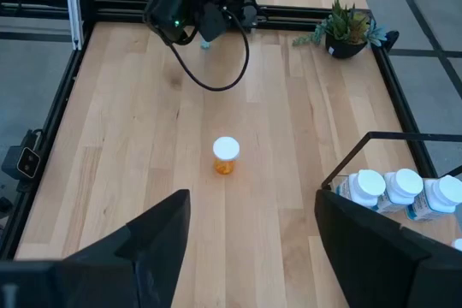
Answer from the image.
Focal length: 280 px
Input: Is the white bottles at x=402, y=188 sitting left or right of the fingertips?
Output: right
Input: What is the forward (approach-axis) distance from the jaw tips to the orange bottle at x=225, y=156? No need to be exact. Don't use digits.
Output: thirty-four centimetres
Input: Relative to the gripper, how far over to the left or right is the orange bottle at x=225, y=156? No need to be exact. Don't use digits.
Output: one centimetre to the left
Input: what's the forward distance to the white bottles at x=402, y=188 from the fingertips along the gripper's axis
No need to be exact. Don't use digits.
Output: twenty-five centimetres
